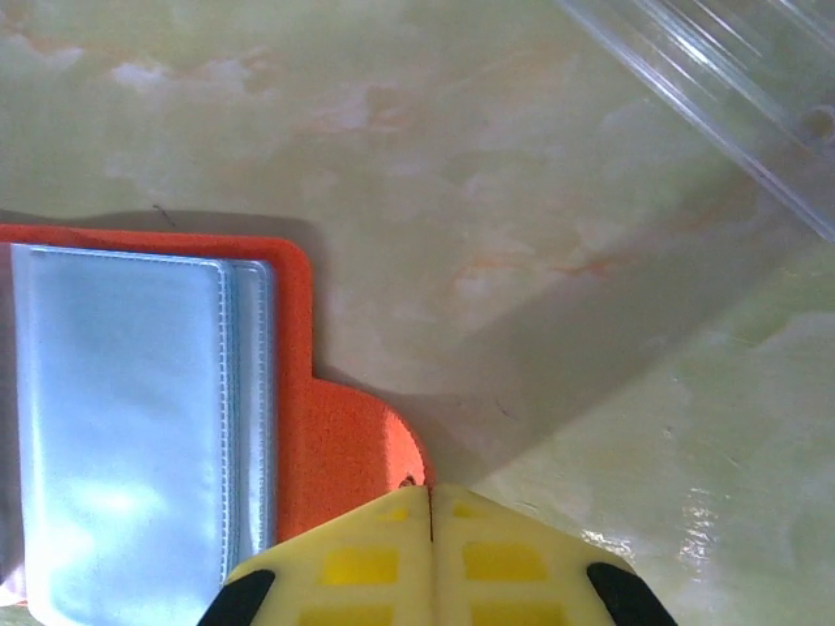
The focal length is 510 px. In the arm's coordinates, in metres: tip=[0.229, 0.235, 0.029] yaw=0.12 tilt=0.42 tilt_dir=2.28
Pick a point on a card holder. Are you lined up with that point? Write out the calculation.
Card holder: at (128, 342)
Spot straight below the gripper: (450, 472)
Error right in the picture ≈ -0.071 m
Error up in the picture ≈ 0.031 m
Picture right, in the arm's axes = (cos(yaw), sin(yaw)) = (cos(0.12), sin(0.12)) = (0.993, 0.120)
Picture up, in the arm's axes = (-sin(yaw), cos(yaw)) = (-0.120, 0.993)
Move = error right × picture right + error up × picture up = -0.071 × (0.993, 0.120) + 0.031 × (-0.120, 0.993) = (-0.074, 0.022) m
New position = tip + move = (0.229, 0.235) + (-0.074, 0.022) = (0.155, 0.257) m
Length of the move = √((-0.074)² + 0.022²) = 0.077 m
Lined up (within 0.02 m)? 0.077 ≥ 0.02, so no
